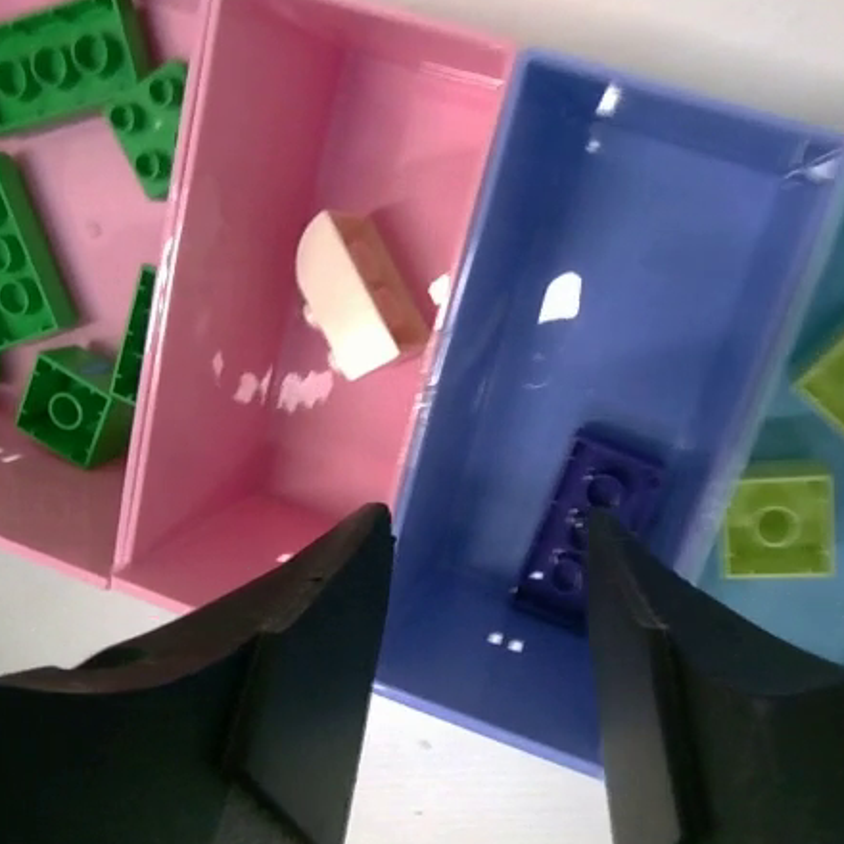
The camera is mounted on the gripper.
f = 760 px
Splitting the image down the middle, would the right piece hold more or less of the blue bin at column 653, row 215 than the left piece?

more

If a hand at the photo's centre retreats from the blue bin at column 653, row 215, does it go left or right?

left

